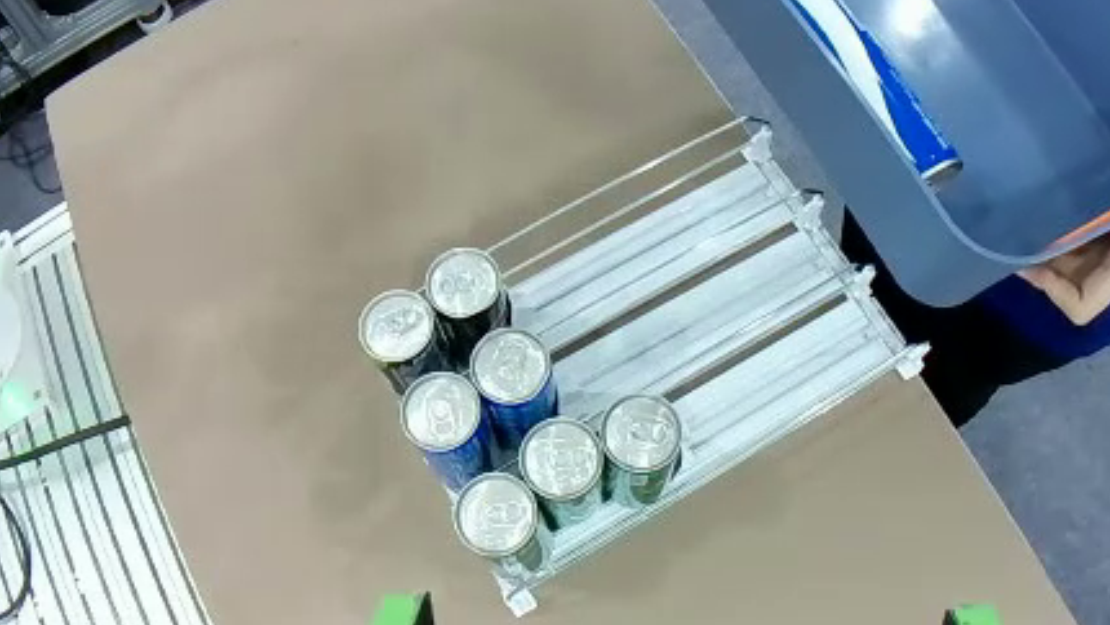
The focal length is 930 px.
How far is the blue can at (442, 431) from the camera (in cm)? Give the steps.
Real size ≈ 4.6 cm
Opposite edges: (419, 449), (478, 406)
Apparent size = √((478 - 419)² + (449 - 406)²) = 73 px
Depth = focal length × real size / apparent size = 930 × 4.6 / 73 = 58.6 cm
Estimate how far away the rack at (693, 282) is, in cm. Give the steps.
Real size ≈ 26.0 cm
Opposite edges: (554, 212), (716, 476)
Apparent size = √((716 - 554)² + (476 - 212)²) = 310 px
Depth = focal length × real size / apparent size = 930 × 26.0 / 310 = 78.0 cm
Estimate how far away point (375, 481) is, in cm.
69.7
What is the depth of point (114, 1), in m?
1.679
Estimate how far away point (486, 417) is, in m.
0.592
